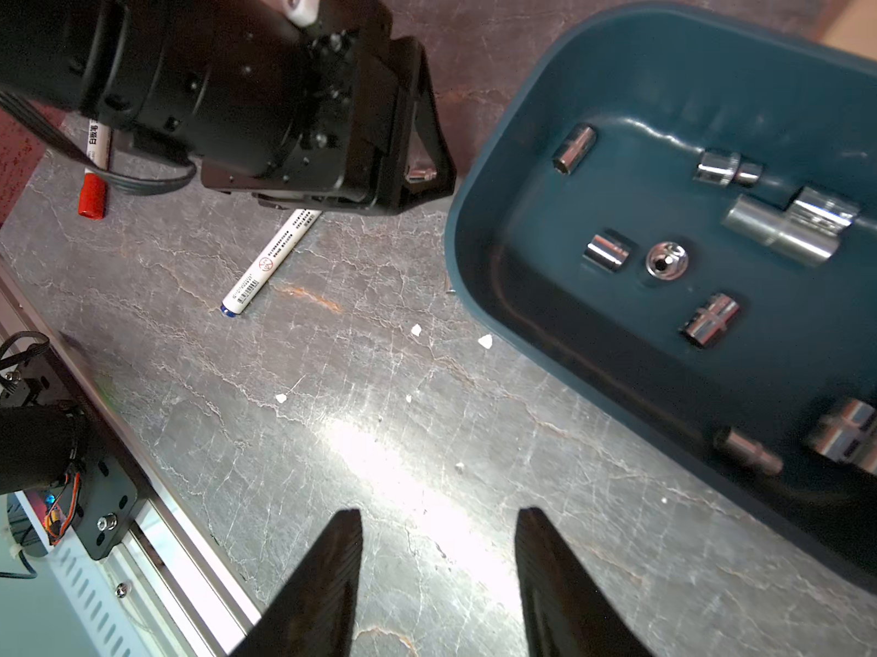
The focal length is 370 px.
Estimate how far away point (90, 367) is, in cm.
34.2
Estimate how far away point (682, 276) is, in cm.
21.3
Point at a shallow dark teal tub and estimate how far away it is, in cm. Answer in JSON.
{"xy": [678, 80], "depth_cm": 19.4}
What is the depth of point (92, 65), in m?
0.100
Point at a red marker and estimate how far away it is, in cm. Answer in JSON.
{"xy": [97, 144], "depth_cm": 36.5}
